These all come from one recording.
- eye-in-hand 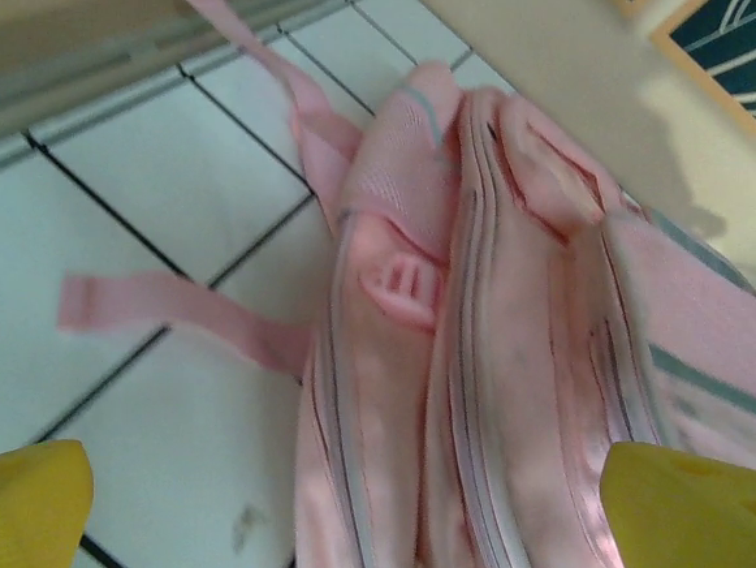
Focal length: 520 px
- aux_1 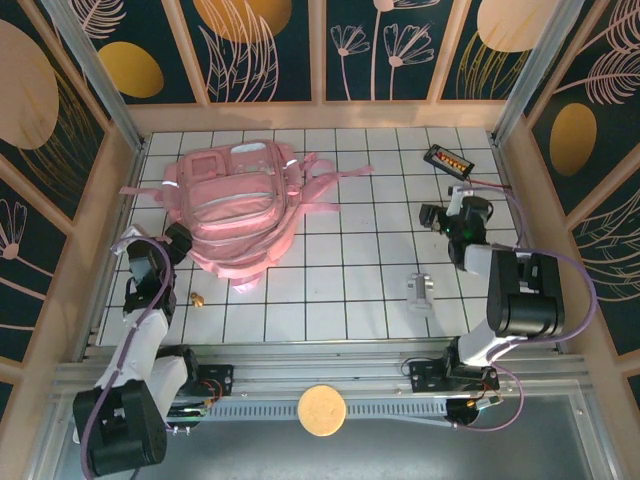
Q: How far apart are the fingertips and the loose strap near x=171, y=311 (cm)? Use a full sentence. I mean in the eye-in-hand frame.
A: From the end effector fingertips to the loose strap near x=171, y=311 it is 14.8 cm.
